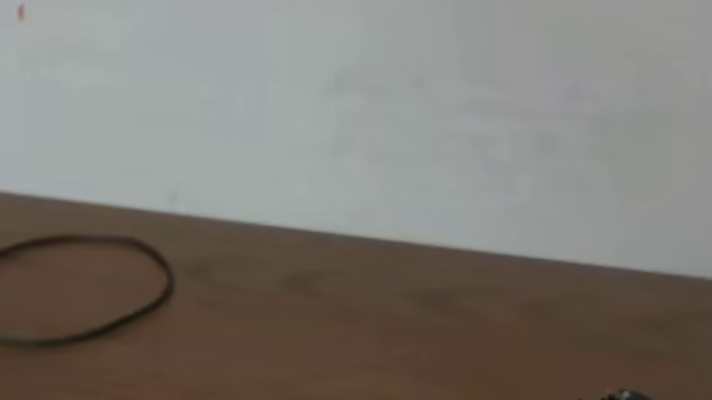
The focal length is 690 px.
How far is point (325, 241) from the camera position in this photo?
63.7 centimetres

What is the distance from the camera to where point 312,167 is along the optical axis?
62.7cm

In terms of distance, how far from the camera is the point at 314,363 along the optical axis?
0.460m

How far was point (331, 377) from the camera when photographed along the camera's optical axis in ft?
1.475

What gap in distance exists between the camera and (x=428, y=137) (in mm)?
629

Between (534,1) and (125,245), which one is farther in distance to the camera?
(534,1)

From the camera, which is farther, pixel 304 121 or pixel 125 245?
pixel 304 121

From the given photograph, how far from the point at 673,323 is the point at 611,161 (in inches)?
5.92

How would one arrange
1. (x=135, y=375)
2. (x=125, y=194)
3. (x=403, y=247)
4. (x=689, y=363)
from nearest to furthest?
(x=135, y=375) < (x=689, y=363) < (x=125, y=194) < (x=403, y=247)

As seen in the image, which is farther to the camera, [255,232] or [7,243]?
[255,232]

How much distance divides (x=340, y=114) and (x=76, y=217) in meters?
0.250

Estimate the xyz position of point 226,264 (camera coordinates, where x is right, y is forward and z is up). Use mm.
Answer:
(-109, 562, -53)

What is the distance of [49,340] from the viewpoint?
1.370 feet

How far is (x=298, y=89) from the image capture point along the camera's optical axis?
1.963 ft

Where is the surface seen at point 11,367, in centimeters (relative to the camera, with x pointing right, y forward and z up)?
(-20.7, 39.0, -10.1)

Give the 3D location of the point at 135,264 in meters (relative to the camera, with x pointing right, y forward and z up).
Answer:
(-0.177, 0.533, -0.052)

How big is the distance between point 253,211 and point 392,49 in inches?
7.62

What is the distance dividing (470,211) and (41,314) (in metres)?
0.392

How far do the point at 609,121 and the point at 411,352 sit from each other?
0.298 m

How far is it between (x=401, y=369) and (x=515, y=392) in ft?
0.254

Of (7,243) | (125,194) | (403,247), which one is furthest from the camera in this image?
(403,247)

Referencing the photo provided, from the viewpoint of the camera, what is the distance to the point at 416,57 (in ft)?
1.970

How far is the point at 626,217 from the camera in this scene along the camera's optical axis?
682 mm
